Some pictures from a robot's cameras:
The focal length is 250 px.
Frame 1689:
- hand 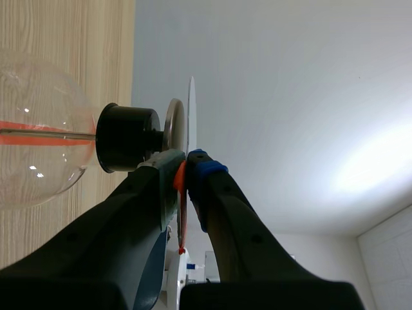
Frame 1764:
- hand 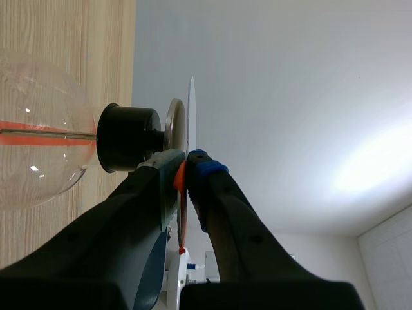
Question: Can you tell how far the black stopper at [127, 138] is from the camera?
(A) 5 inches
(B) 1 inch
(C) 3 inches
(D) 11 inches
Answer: (A)

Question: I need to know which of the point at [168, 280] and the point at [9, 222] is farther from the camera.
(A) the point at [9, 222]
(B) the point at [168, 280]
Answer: (B)

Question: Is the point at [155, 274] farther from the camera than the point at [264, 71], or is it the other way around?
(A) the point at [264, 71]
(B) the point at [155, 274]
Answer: (A)

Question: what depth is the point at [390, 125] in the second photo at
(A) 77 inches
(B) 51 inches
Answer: (B)

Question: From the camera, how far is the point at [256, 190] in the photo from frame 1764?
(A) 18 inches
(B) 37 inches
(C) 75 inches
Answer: (C)

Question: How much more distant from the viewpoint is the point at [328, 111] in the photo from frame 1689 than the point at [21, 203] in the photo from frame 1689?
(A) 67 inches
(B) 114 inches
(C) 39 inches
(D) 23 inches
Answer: (C)

